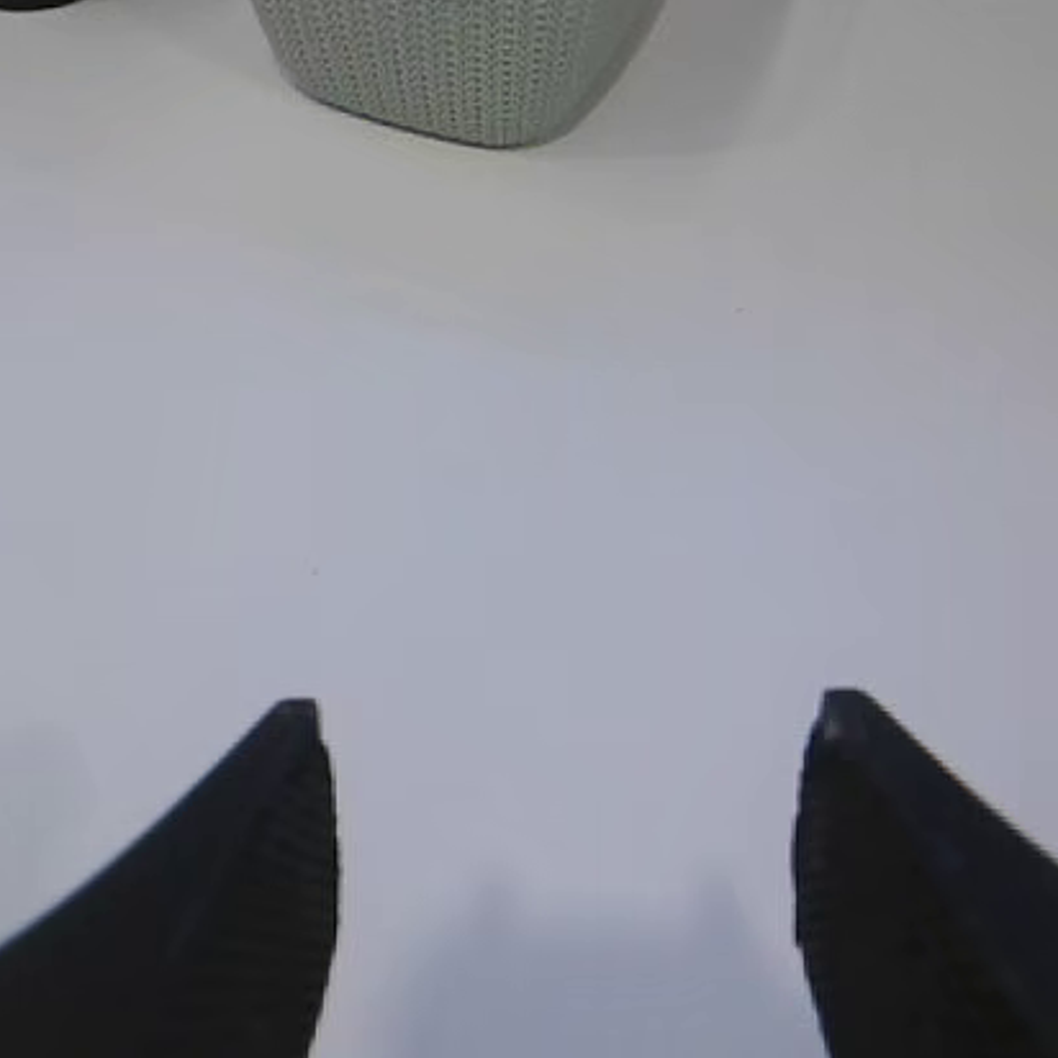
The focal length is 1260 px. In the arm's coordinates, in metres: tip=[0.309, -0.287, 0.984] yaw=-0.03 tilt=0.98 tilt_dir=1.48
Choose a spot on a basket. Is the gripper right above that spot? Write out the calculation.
Basket: at (466, 39)
Spot straight below the gripper: (472, 1047)
Gap right in the picture: about -0.010 m
Gap up in the picture: about 0.329 m
Picture right, in the arm's axes = (cos(yaw), sin(yaw)) = (cos(-0.03), sin(-0.03)) = (1.000, -0.030)
Picture up, in the arm's axes = (-sin(yaw), cos(yaw)) = (0.030, 1.000)
Move = gap right * picture right + gap up * picture up = -0.010 * (1.000, -0.030) + 0.329 * (0.030, 1.000) = (0.000, 0.329) m
Goal = tip + move = (0.309, -0.287) + (0.000, 0.329) = (0.309, 0.042) m
Distance to move = sqrt(0.000^2 + 0.329^2) = 0.329 m
Lined up (within 0.02 m)? 0.329 >= 0.02, so no
